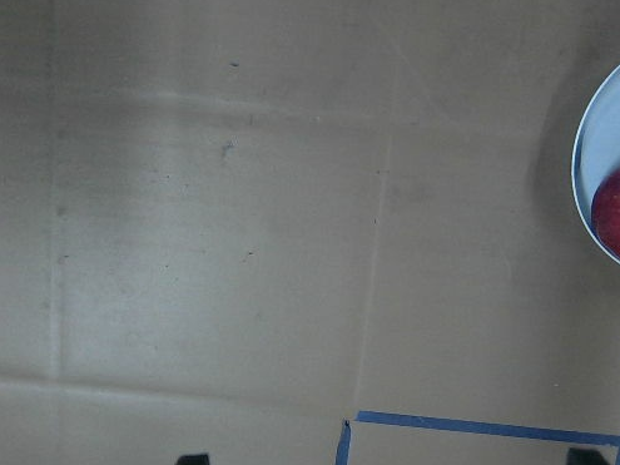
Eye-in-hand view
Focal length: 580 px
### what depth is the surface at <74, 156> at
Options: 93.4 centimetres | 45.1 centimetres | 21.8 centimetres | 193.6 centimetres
45.1 centimetres

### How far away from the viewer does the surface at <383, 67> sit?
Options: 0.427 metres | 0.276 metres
0.427 metres

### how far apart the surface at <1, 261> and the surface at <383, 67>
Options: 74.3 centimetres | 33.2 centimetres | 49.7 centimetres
33.2 centimetres

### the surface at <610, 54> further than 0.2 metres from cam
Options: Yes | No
Yes

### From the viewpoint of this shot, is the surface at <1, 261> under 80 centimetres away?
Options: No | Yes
Yes

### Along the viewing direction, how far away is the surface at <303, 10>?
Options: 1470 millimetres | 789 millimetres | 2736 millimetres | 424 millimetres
424 millimetres

